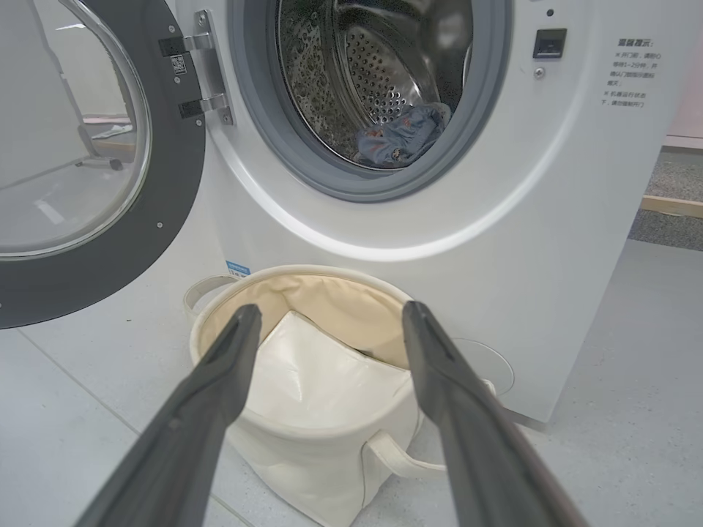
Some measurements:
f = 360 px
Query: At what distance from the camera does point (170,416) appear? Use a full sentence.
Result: The camera depth at point (170,416) is 6.5 cm.
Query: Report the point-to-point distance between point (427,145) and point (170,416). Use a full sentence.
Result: A straight line from point (427,145) to point (170,416) would be 51.1 cm long.
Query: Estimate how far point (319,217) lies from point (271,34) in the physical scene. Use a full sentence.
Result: A straight line from point (271,34) to point (319,217) would be 25.5 cm long.
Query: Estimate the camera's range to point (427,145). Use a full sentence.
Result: From the lens, point (427,145) is about 51.6 cm away.
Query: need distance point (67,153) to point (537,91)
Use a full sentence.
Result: The real-world distance between point (67,153) and point (537,91) is approximately 47.9 cm.
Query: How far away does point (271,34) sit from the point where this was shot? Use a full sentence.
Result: The range from the camera to point (271,34) is 46.9 cm.
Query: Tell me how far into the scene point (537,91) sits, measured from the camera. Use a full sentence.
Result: From where the picture was taken, point (537,91) is about 31.8 cm away.
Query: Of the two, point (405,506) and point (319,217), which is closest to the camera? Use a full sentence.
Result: Between point (405,506) and point (319,217), the one more in the foreground is point (405,506).
